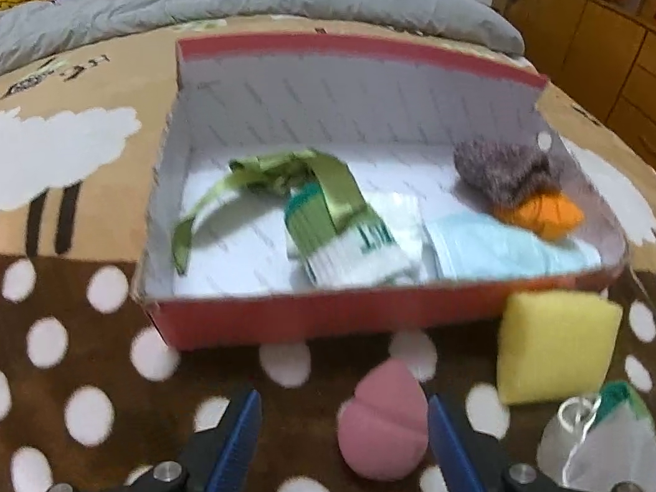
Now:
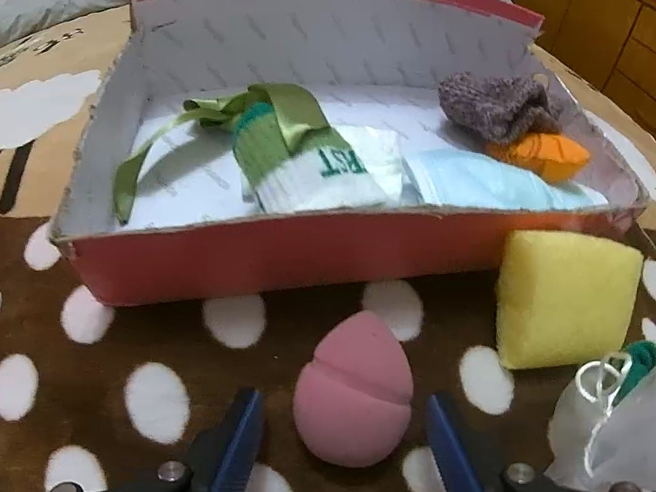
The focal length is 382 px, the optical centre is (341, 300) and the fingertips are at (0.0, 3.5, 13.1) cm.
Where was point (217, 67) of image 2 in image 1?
[255, 125]
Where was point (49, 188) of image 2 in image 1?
[104, 233]
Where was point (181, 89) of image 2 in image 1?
[221, 142]
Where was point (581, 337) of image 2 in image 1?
[566, 379]
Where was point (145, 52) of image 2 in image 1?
[190, 109]
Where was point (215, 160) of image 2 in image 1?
[260, 219]
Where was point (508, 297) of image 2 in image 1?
[507, 346]
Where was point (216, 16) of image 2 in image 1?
[256, 79]
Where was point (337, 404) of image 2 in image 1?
[370, 432]
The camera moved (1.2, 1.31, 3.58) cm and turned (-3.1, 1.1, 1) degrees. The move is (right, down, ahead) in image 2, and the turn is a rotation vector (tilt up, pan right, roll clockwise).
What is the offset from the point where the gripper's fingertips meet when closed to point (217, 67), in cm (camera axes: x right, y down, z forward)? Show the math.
Same point in image 1: (255, 125)
Lens distortion: too large to triangulate
Depth ~ 20.5 cm
Right of the camera ~ -8.0 cm
Down from the camera ~ -15.1 cm
From the fingertips = (right, down, depth) - fingertips = (-8.0, -15.1, 20.5) - (0.0, 3.5, 13.1) = (-8.0, -18.6, 7.4) cm
Would closing now pinch that exact spot? no
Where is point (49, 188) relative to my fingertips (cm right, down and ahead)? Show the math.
Same point in image 1: (104, 233)
Lens distortion: too large to triangulate
Depth ~ 16.3 cm
Right of the camera ~ -16.5 cm
Down from the camera ~ -6.3 cm
From the fingertips = (right, down, depth) - fingertips = (-16.5, -6.3, 16.3) - (0.0, 3.5, 13.1) = (-16.5, -9.8, 3.2) cm
Would closing now pinch that exact spot? no
